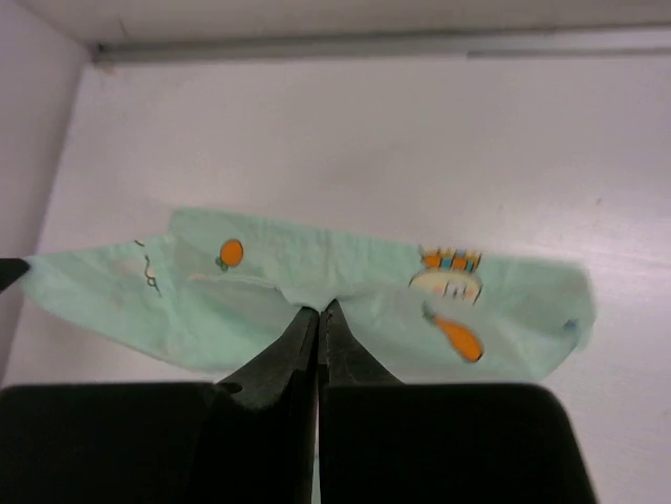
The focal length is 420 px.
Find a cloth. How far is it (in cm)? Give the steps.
Location: (488, 324)
Edge pixels: (32, 265), (584, 344)
Apparent size = √((584 - 32)² + (344 - 265)²) = 558 px
Physical size ≈ 51.3 cm
Distance from the camera = focal length · physical size / apparent size = 420 · 51.3 / 558 = 38.6 cm
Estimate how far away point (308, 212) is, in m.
0.488
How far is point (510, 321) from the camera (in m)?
0.393
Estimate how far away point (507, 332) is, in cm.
39.2
